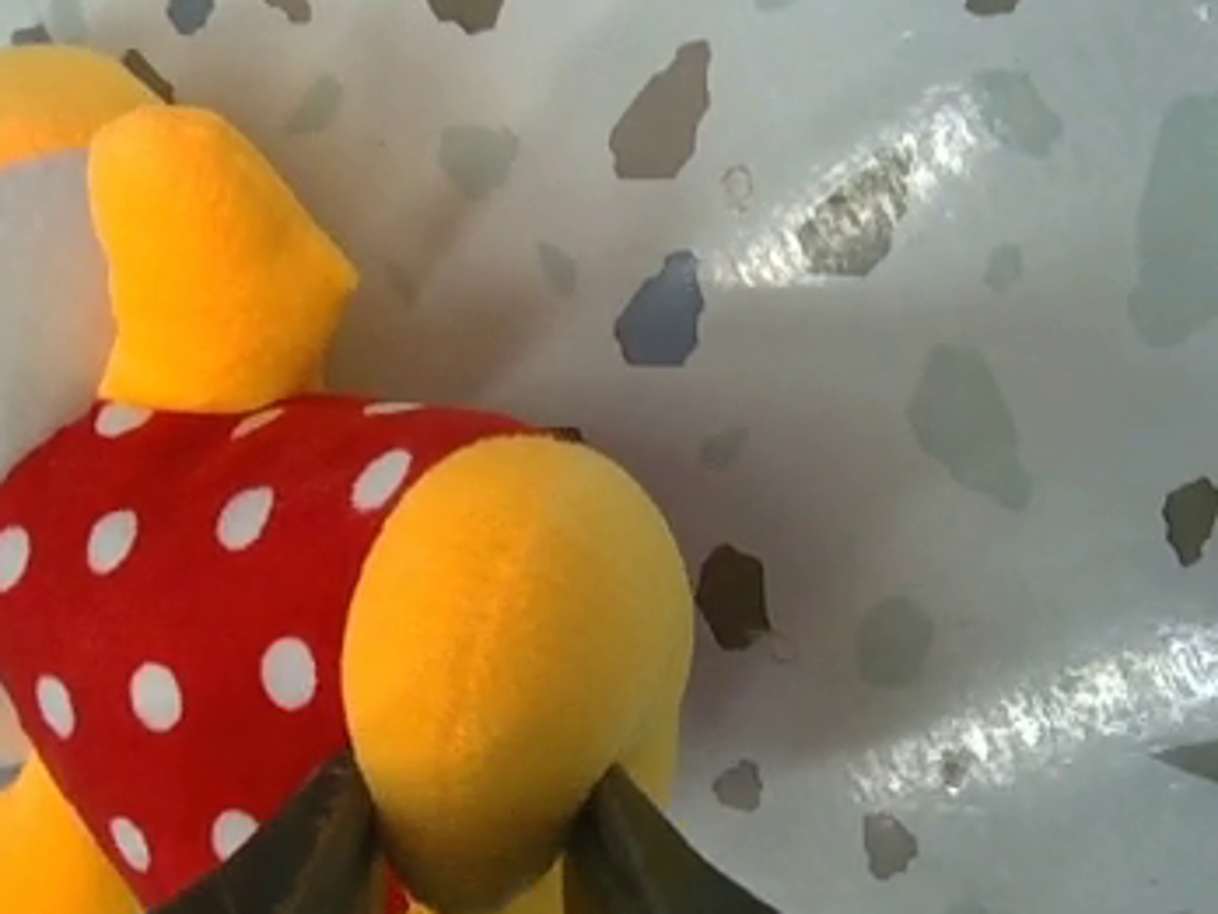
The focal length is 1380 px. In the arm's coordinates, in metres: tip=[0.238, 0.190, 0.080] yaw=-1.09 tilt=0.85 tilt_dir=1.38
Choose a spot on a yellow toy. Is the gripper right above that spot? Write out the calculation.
Yellow toy: pixel (78, 534)
Spot straight below the gripper: (789, 607)
Error right in the image: about -0.056 m
Error up in the image: about 0.018 m
Image right, in the arm's axes = (cos(yaw), sin(yaw)) = (cos(-1.09), sin(-1.09)) = (0.462, -0.887)
Image up, in the arm's axes = (-sin(yaw), cos(yaw)) = (0.887, 0.462)
Move = error right * image right + error up * image up = -0.056 * (0.462, -0.887) + 0.018 * (0.887, 0.462) = (-0.010, 0.058) m
Goal = tip + move = (0.238, 0.190) + (-0.010, 0.058) = (0.228, 0.248) m
Length of the move = sqrt((-0.010)^2 + 0.058^2) = 0.059 m
Lined up (within 0.02 m)? 0.059 >= 0.02, so no
